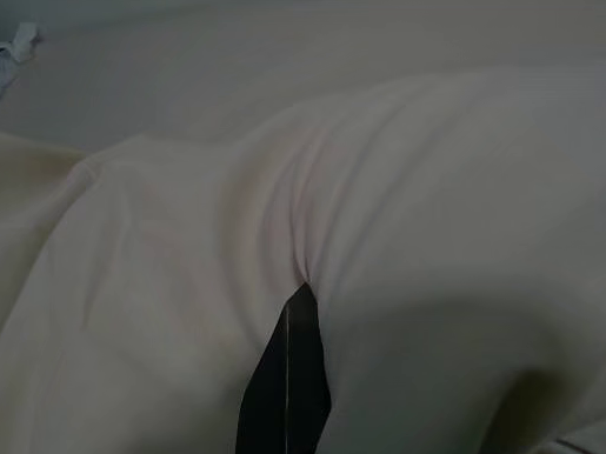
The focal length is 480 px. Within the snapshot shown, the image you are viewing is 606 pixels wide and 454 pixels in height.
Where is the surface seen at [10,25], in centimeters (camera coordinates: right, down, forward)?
(-55.4, -38.1, 89.1)

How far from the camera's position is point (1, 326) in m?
0.125

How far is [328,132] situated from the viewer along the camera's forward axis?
126 mm

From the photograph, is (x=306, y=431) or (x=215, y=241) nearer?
(x=306, y=431)

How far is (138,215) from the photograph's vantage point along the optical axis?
134 mm

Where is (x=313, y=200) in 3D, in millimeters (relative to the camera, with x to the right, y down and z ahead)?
(2, -6, 108)

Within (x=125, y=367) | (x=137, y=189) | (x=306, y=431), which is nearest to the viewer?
(x=306, y=431)

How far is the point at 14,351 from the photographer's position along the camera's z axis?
0.113 metres

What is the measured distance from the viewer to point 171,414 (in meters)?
0.093

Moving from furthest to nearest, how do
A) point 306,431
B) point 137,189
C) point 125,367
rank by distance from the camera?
point 137,189 → point 125,367 → point 306,431

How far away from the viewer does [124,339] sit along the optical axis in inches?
4.16

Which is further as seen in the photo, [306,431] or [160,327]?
[160,327]

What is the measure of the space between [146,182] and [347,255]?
0.277ft

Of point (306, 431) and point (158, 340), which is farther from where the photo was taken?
point (158, 340)

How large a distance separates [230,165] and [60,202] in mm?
58

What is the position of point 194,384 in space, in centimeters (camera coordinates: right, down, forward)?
(-2.2, 3.2, 9.7)

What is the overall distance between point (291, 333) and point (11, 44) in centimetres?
104.2

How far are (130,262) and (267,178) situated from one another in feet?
0.139

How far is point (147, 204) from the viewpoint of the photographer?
0.138 metres

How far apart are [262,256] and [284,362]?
0.040 m

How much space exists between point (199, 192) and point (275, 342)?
0.067 m

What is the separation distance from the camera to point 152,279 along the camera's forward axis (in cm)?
11.7

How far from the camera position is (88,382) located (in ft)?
0.326
